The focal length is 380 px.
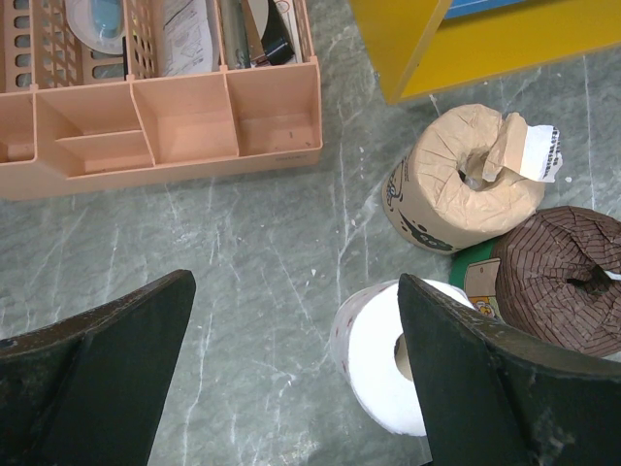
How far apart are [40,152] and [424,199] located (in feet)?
1.056

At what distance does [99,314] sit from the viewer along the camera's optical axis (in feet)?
0.325

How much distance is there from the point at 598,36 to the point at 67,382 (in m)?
0.615

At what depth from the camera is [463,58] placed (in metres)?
0.438

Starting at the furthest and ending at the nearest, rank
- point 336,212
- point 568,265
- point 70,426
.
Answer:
point 336,212 → point 568,265 → point 70,426

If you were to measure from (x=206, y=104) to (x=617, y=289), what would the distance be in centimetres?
37.7

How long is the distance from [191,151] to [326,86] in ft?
0.557

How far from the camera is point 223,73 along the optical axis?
12.97 inches

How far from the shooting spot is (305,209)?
40.5 centimetres

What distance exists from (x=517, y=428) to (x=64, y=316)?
0.414 meters

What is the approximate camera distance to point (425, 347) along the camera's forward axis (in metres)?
0.122

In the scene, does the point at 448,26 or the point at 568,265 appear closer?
the point at 568,265

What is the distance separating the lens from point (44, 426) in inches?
2.79

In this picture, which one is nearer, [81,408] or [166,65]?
[81,408]

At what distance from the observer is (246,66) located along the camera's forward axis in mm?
366

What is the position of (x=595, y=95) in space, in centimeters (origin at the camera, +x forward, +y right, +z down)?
(44.9, 34.1, -16.7)

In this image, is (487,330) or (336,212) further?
(336,212)

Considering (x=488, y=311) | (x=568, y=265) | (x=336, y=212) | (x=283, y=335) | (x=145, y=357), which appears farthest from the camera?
(x=336, y=212)

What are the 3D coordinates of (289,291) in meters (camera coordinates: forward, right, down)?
(0.389, -0.020, 0.057)

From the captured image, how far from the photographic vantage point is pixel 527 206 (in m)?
0.297

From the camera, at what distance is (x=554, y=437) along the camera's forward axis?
0.061 m

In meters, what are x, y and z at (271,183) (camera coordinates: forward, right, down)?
(0.408, -0.041, -0.056)

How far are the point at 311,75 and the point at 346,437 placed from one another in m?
0.347
